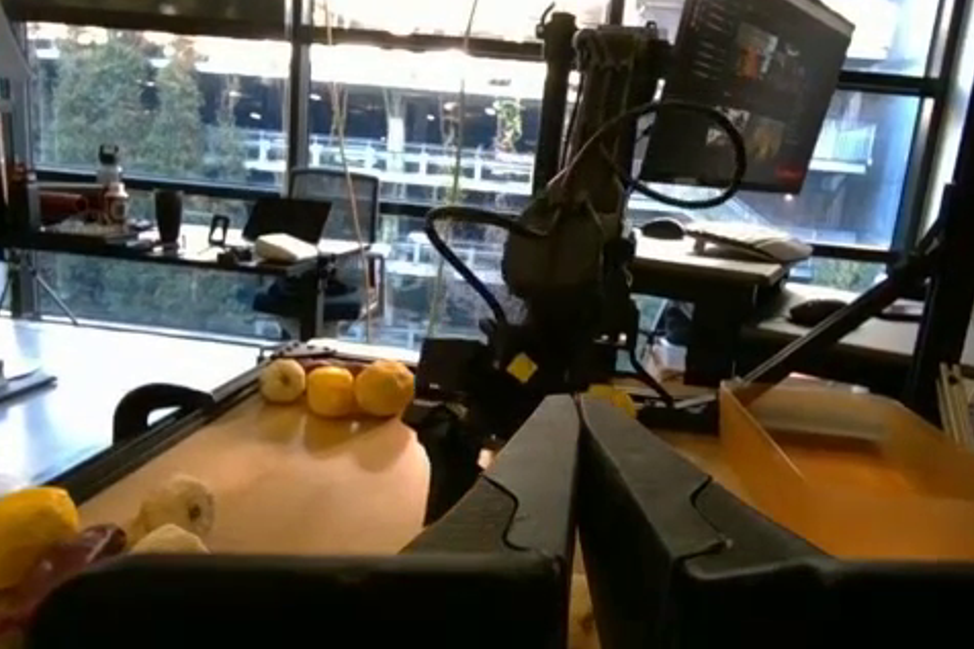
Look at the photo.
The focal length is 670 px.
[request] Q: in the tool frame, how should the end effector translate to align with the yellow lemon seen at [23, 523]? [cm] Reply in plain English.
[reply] Needs 30 cm to the left and 19 cm down to point at the yellow lemon seen at [23, 523].
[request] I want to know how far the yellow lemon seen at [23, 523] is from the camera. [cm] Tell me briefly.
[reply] 38 cm from the camera.
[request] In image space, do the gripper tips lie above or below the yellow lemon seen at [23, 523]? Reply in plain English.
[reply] In the 2D image, the gripper tips are above the yellow lemon seen at [23, 523].
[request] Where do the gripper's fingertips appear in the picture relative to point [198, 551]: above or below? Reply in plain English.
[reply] In the picture, the gripper's fingertips are above point [198, 551].
